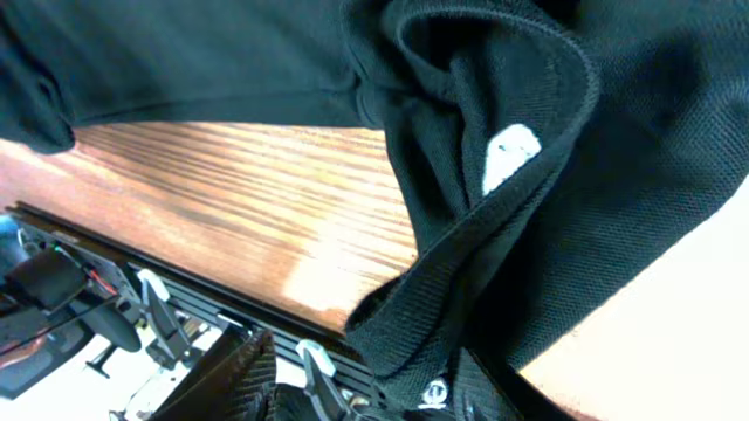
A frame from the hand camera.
> In this image, is the black garment seen at (614, 74) less than 30 centimeters from the tips of the fingers?
Yes.
